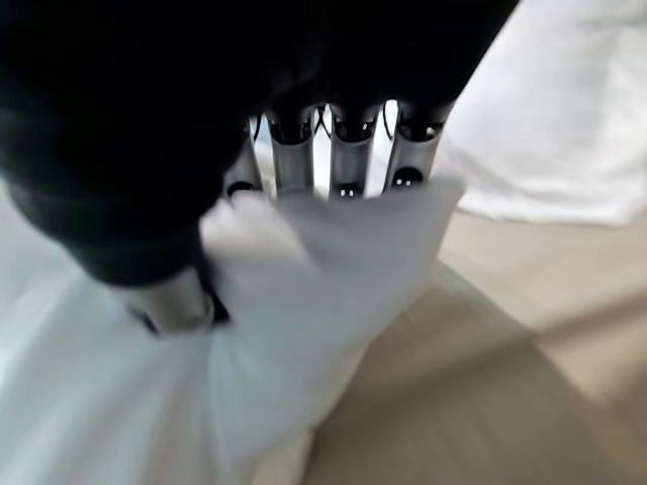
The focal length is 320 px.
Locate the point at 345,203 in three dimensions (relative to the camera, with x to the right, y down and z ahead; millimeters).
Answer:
(16, -23, 134)

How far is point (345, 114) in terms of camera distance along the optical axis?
127 mm

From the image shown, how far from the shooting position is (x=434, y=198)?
0.442 feet

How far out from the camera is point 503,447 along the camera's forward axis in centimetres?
17.1

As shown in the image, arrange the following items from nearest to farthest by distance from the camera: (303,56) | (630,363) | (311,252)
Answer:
1. (303,56)
2. (311,252)
3. (630,363)

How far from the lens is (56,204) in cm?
6.2

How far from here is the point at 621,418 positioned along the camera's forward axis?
16.8 cm

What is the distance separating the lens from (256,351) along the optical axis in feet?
0.43

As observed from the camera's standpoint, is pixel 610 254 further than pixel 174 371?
Yes

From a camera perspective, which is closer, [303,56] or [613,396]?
[303,56]

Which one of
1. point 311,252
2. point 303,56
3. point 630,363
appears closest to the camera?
point 303,56

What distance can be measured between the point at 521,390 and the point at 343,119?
178 mm

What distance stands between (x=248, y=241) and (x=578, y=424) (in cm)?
19.9

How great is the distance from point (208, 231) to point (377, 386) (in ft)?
0.45

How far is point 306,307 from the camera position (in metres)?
0.13

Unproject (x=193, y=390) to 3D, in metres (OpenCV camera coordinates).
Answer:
(-0.052, 0.060, 0.146)

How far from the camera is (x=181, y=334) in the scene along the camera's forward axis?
0.12 m

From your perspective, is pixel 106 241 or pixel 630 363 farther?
pixel 630 363

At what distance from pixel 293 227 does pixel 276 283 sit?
25 millimetres

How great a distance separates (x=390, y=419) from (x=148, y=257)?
166 mm

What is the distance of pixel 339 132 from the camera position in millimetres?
137

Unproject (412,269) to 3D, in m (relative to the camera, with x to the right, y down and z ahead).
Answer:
(0.045, 0.005, 0.137)

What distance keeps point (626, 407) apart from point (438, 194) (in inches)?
6.44
